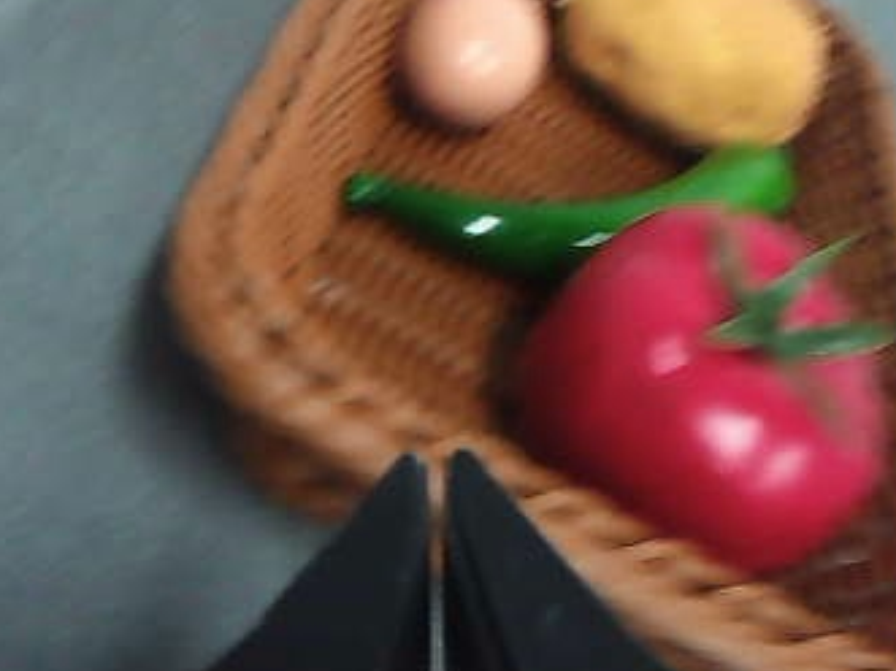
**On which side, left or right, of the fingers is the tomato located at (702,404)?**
right

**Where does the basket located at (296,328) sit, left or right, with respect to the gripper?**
left

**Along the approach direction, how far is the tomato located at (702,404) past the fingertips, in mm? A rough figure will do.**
113

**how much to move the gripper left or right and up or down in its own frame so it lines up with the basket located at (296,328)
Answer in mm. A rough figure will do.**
27 to the left, 30 down

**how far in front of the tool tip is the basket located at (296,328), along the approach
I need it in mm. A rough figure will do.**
95

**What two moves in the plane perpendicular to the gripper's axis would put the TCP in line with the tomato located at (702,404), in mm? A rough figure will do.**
52 to the right, 56 down

